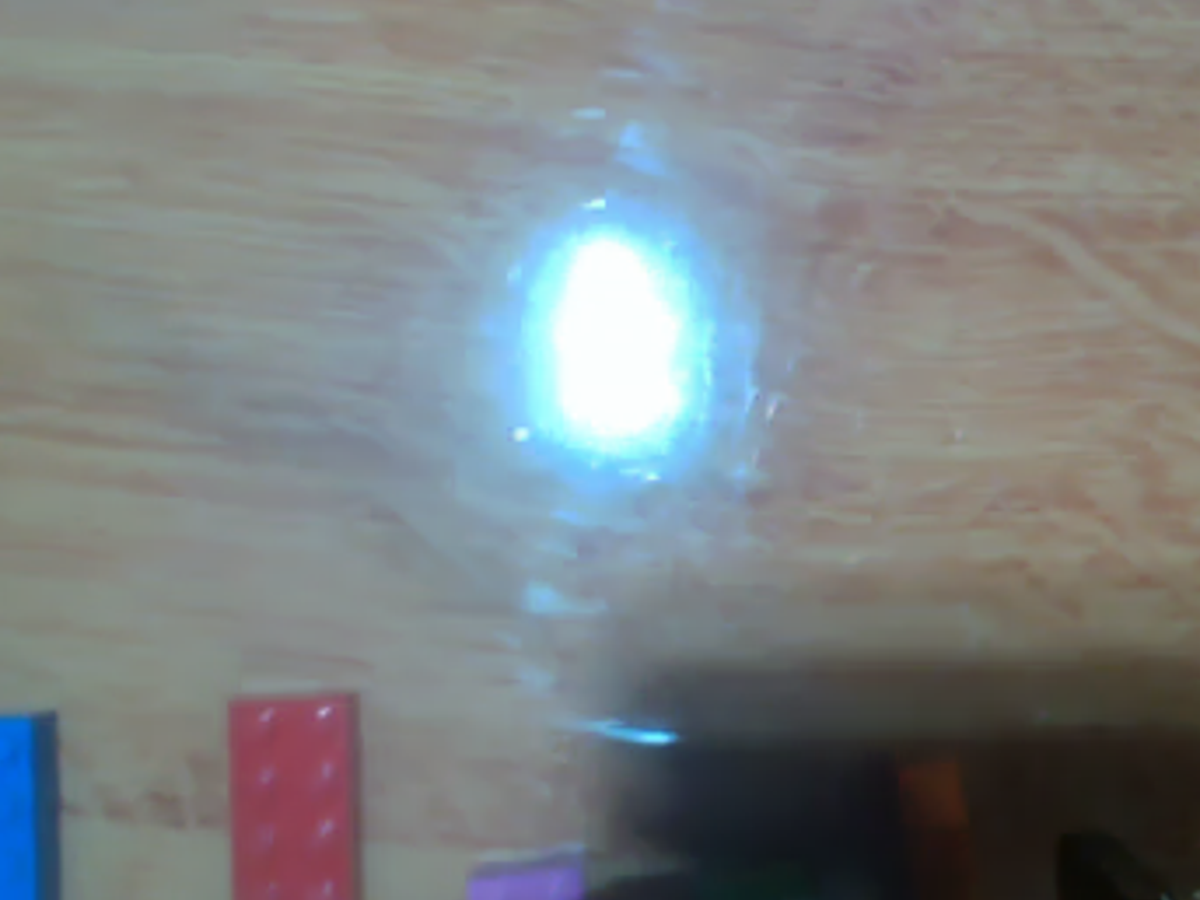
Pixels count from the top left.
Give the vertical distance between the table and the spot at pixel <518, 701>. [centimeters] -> Roughly 0.0 centimeters.
